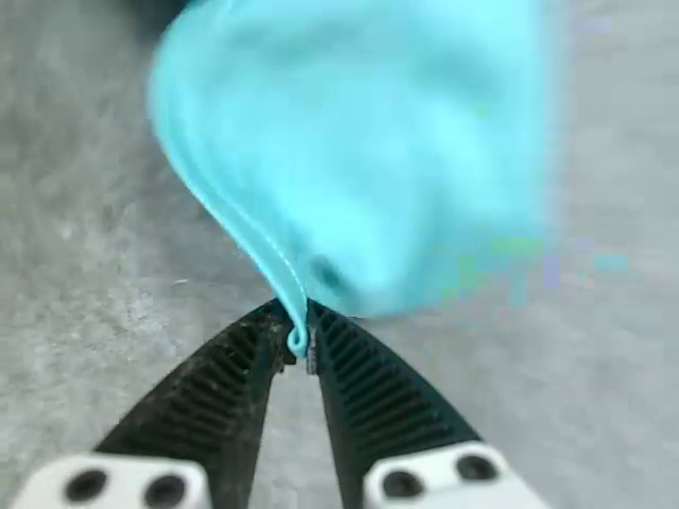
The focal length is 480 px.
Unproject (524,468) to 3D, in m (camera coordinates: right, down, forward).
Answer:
(0.104, 0.120, 0.263)

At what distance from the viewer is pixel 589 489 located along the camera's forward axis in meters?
0.286

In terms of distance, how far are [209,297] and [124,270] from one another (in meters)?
0.032

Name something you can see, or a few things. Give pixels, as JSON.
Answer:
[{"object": "teal shirt", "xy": [371, 159]}]

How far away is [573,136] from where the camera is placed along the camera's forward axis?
0.747 feet

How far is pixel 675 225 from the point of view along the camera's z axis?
10.20 inches

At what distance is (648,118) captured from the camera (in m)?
0.238

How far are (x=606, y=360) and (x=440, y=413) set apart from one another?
0.217 meters

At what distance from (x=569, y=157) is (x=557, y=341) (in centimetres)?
9.5

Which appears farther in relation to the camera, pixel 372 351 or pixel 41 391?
pixel 41 391

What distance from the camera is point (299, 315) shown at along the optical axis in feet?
0.432

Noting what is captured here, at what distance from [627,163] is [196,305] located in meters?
0.217

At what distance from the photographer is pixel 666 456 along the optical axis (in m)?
0.301

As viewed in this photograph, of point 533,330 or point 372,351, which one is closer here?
point 372,351

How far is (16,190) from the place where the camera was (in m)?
0.163

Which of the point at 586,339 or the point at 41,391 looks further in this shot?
the point at 586,339

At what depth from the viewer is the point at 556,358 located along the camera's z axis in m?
0.254

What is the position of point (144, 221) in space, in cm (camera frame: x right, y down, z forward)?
(-7.0, -1.0, 17.8)
